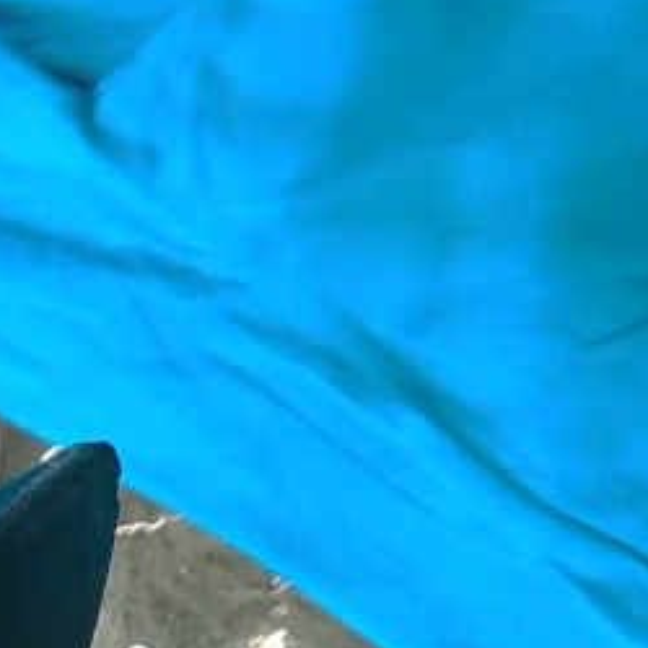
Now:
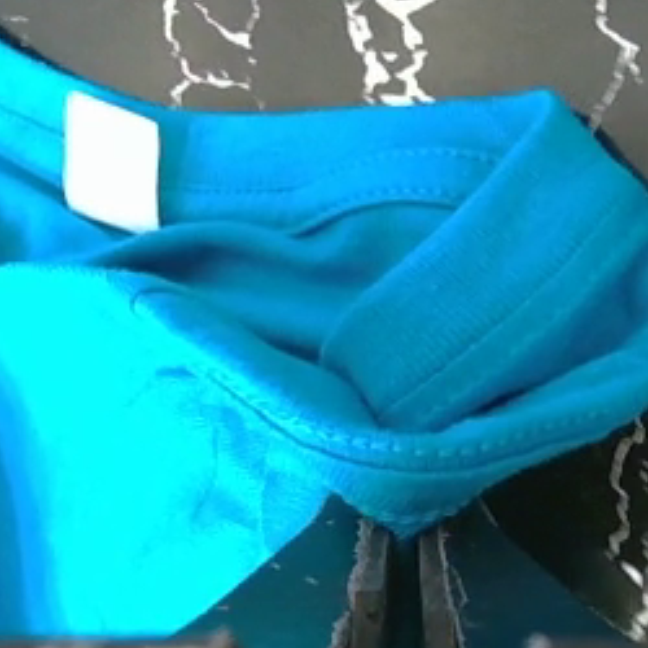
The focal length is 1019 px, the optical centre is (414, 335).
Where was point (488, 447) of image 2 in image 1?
moved
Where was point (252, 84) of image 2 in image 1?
out of view
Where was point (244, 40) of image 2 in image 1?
out of view
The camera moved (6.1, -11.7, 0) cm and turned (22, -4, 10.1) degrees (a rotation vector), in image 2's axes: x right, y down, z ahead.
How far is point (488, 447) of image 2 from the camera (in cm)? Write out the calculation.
Match in image 1: it moved, so can't triangulate
Estimated depth ≈ 12.4 cm
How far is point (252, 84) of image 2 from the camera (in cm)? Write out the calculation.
Match in image 1: out of view, so can't triangulate
Estimated depth ≈ 18.9 cm
